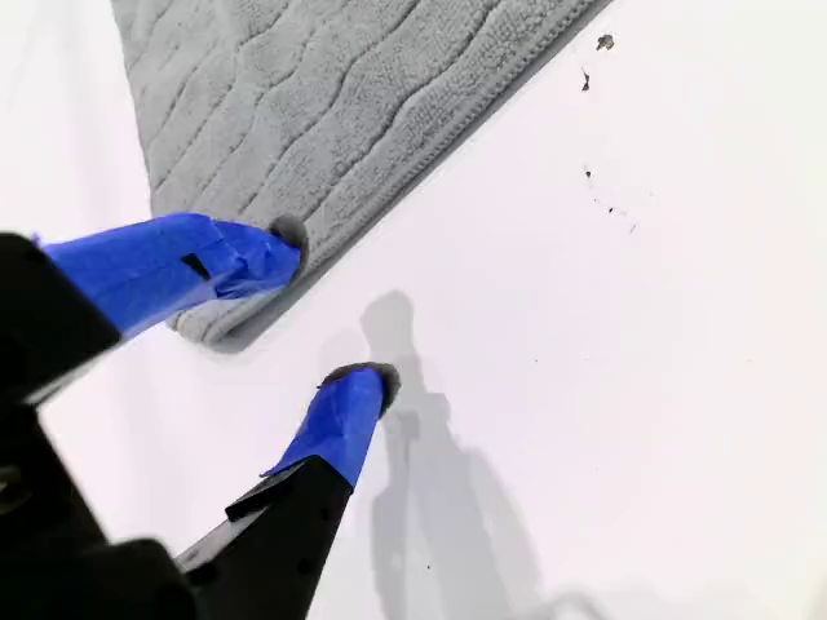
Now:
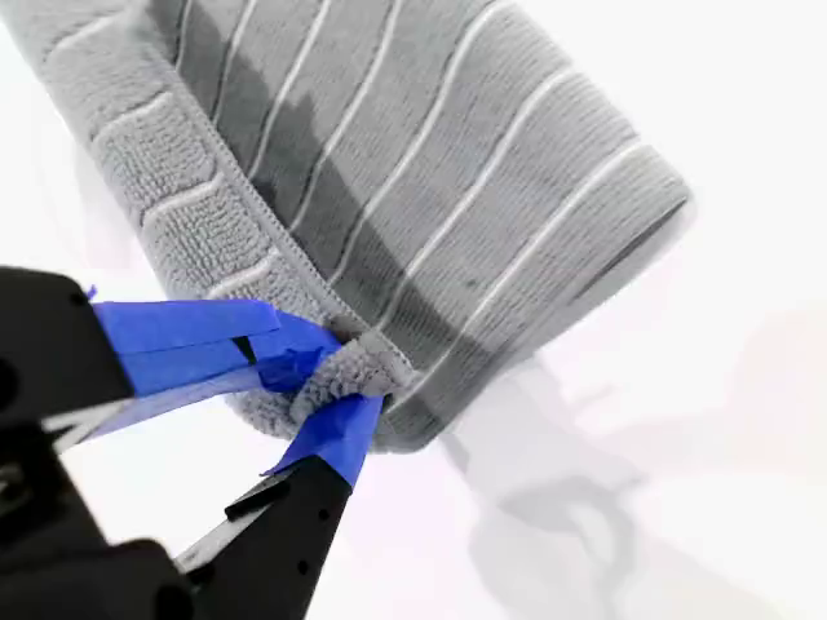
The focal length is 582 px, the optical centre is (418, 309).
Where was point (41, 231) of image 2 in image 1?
[43, 185]
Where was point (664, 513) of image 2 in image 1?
hidden
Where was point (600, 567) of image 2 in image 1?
hidden
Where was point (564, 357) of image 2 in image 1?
[285, 370]
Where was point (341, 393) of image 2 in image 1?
moved
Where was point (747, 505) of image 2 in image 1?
[362, 562]
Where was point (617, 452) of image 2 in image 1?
hidden
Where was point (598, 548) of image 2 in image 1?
hidden
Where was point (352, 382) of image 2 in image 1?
moved
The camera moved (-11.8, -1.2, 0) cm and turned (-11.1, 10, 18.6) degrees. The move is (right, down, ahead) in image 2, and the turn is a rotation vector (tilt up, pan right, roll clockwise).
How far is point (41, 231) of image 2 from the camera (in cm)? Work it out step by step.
Match in image 1: (43, 185)
Lens distortion: small
Corrected for the turn = (43, 185) rotated by (11.1, -10, -18.6) degrees = (-188, 208)
Disparity in x = -188 - 41 = -229 px
Pixels from centre = -188 - 418 = -606 px
Depth = (focal length * move right - pixels from centre * move ahead) / disparity = (582 * (-11.8) - (-606) * 0) / (-229) = (-6867.6 - 0) / (-229) = -6867.6 / (-229) = 30.0 cm
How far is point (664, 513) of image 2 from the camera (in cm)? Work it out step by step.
Match in image 1: hidden, so can't triangulate
Estimated depth ~ 17.9 cm
